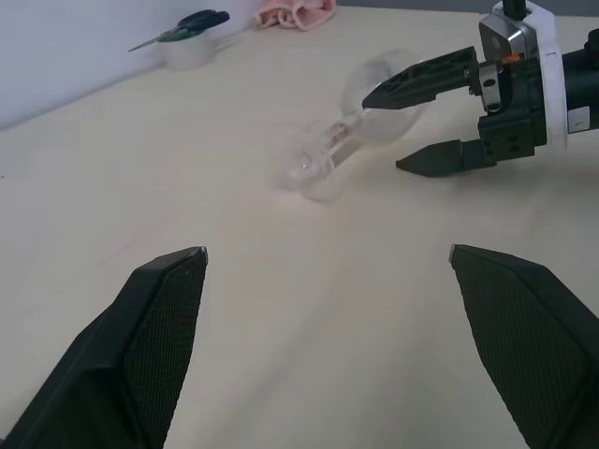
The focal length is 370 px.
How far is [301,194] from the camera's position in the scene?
0.31m

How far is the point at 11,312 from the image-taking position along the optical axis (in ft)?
0.83

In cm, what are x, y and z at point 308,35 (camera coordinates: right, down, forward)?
(1.6, -33.6, 64.3)

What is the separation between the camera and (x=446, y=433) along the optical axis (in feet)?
0.46

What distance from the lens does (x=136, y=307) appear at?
6.6cm

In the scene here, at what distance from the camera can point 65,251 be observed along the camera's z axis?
29.5cm

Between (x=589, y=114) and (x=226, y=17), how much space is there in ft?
1.83

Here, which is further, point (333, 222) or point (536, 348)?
point (333, 222)

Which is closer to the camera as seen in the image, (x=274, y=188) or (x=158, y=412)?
(x=158, y=412)

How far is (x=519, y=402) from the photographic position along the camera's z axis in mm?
72

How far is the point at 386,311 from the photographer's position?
21.5cm

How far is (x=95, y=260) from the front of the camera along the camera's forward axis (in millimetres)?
282

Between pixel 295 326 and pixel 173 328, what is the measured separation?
14.7 centimetres

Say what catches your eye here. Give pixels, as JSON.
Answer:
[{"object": "glass", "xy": [357, 121]}]

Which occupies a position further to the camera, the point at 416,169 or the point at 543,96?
the point at 416,169

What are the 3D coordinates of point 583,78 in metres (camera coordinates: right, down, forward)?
(0.159, -0.083, 0.203)

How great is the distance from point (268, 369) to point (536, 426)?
0.15 metres

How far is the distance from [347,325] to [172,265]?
0.495 ft
